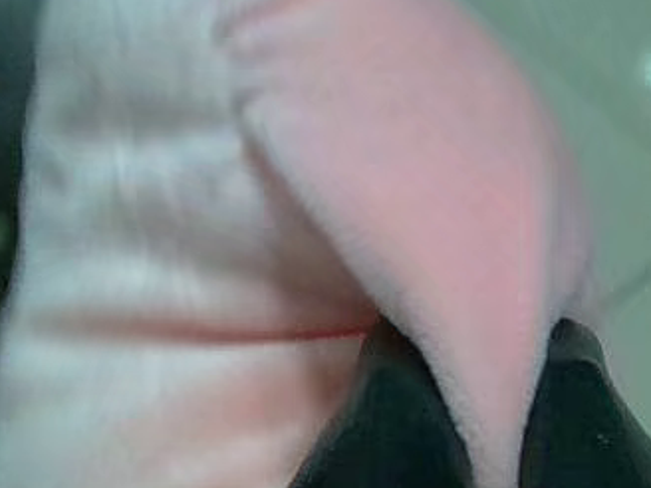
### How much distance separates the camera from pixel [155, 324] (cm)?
12.8 centimetres or so.

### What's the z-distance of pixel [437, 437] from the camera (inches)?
Maybe 2.5 inches.

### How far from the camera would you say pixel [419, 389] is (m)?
Pixel [419, 389] sits about 0.068 metres away.

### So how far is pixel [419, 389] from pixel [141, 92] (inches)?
About 3.6 inches, straight-line.

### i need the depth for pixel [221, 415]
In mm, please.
111 millimetres or so.

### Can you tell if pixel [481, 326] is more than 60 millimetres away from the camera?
Yes

